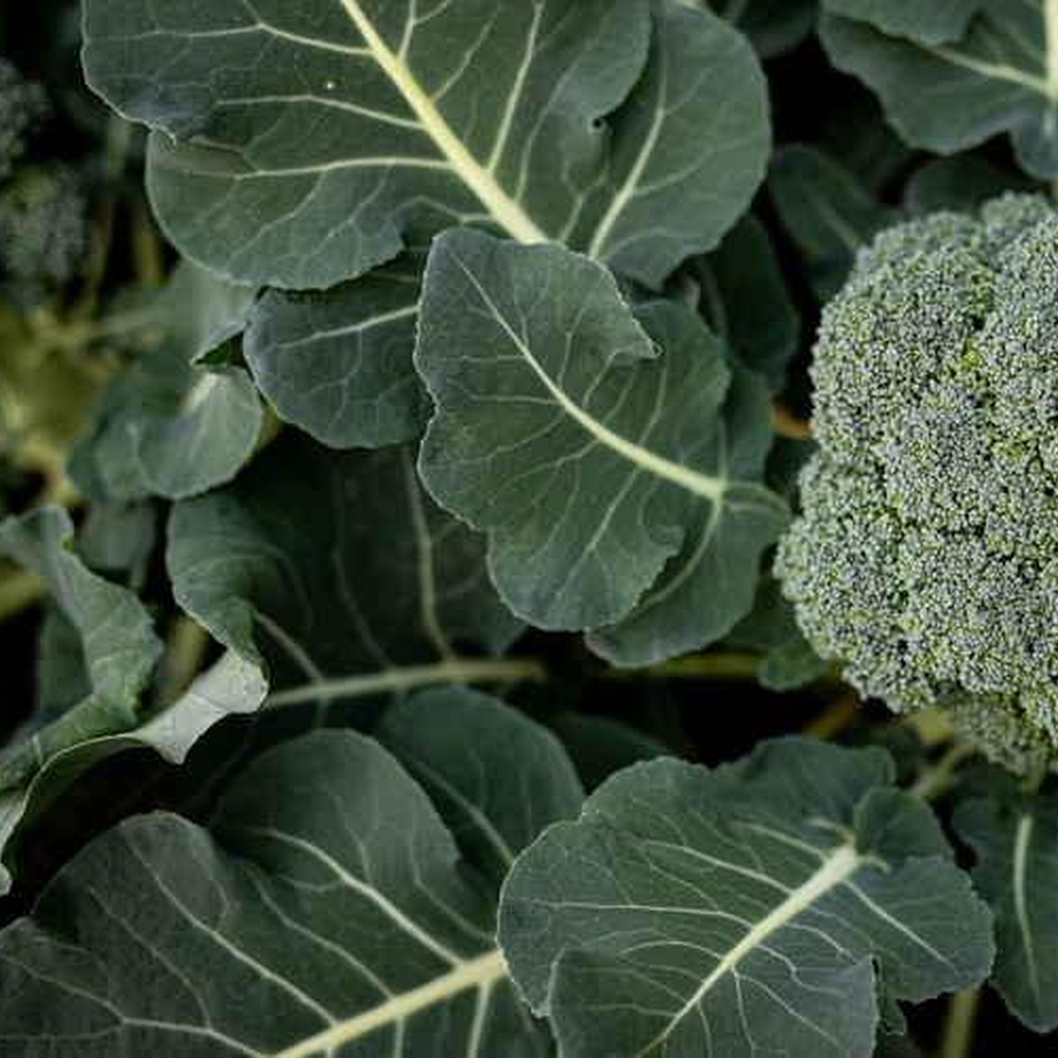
Q1. Check whether the distance from the camera to the broccoli leaf at (589, 445) exceeds 30 cm. True or false?
A1. true

Q2. Report the depth value at the surface at (373, 695). Answer in centimeters. Just the number.
A2. 51

Q3. How far apart, point to point, are the surface at (373, 695) and the broccoli leaf at (589, 445)? Answer in centimeters. Just the number.
A3. 11

Q4. farther from camera: the surface at (862, 130) than the surface at (993, 369)? True or false?
A4. true

